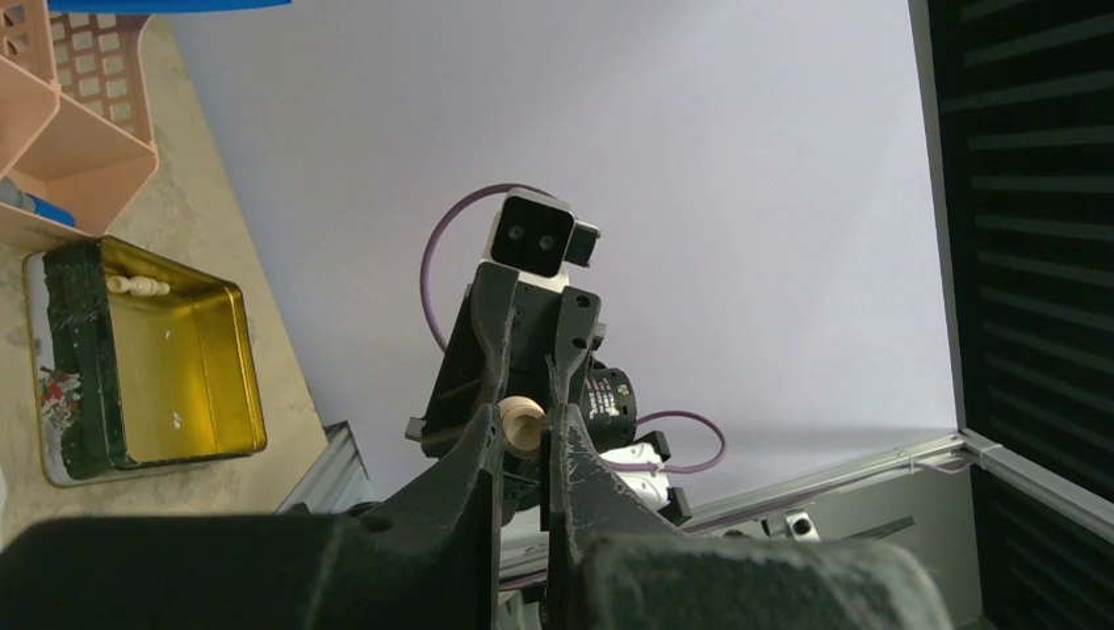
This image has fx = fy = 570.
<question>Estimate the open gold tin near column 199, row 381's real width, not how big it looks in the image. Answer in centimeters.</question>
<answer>Roughly 18.0 cm</answer>
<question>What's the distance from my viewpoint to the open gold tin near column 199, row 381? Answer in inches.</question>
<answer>Roughly 21.0 in</answer>
